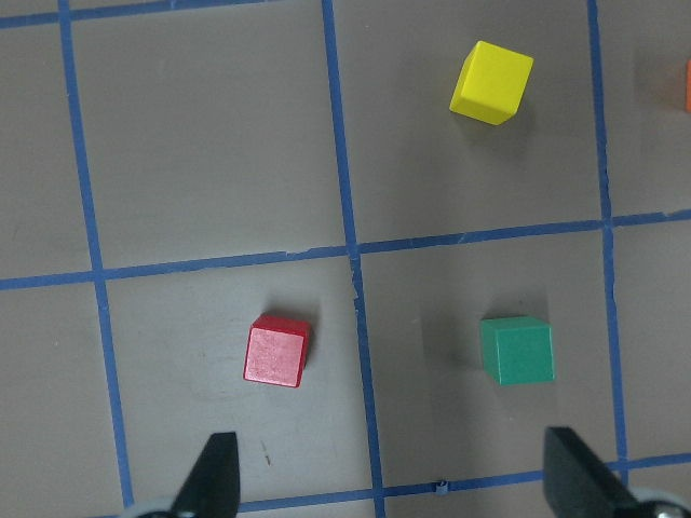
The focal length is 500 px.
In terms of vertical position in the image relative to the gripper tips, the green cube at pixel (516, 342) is further up.
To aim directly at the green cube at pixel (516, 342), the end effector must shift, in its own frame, down.
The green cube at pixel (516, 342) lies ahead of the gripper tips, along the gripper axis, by 0.27 meters.
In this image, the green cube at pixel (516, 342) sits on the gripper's right.
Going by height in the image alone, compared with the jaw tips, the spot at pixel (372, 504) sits lower.
